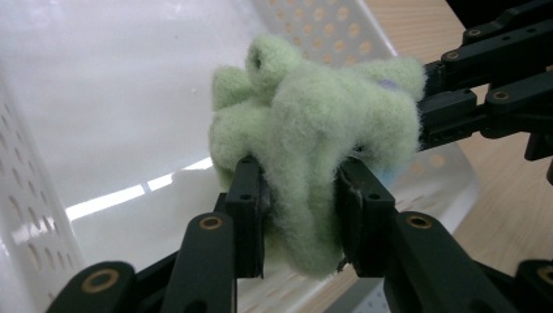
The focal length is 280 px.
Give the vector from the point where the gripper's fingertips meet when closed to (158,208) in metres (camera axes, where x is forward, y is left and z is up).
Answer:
(0.048, 0.077, -0.023)

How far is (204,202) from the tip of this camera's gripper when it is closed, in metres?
0.08

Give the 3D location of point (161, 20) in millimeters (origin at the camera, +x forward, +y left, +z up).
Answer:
(209, 85, 101)

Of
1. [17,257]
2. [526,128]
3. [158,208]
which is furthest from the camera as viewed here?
[158,208]

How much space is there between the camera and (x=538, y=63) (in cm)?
13.5

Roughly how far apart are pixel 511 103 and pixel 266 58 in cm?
10.1

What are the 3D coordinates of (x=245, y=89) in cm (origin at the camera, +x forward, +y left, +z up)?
(10.0, 1.0, 2.4)

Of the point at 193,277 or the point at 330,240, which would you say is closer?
the point at 193,277

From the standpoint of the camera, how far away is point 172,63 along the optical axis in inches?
7.87

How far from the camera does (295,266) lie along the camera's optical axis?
0.290ft

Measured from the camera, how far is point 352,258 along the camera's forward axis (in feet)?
0.25

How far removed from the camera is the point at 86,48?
0.17 meters

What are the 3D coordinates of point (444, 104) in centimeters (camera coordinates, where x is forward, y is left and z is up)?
(12.1, -7.3, 2.2)

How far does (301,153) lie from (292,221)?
0.83 inches

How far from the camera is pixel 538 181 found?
396 millimetres

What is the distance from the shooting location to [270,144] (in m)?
0.09

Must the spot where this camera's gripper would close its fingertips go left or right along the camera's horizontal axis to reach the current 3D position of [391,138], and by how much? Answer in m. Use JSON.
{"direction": "right", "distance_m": 0.025}

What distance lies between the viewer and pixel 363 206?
7.0 cm

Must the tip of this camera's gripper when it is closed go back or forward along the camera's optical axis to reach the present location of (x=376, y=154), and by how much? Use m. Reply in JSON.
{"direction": "back", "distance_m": 0.022}

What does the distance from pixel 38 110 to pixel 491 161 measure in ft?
1.50

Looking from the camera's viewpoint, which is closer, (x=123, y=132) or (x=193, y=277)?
(x=193, y=277)

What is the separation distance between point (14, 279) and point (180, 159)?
4.35 inches

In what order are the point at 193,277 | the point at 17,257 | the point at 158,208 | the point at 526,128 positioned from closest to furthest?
the point at 193,277
the point at 17,257
the point at 526,128
the point at 158,208

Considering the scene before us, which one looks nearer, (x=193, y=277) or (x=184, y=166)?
(x=193, y=277)

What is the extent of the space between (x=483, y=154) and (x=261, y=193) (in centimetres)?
38.6

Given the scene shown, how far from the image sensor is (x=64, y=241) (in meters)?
0.13

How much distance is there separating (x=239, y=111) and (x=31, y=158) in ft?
0.37
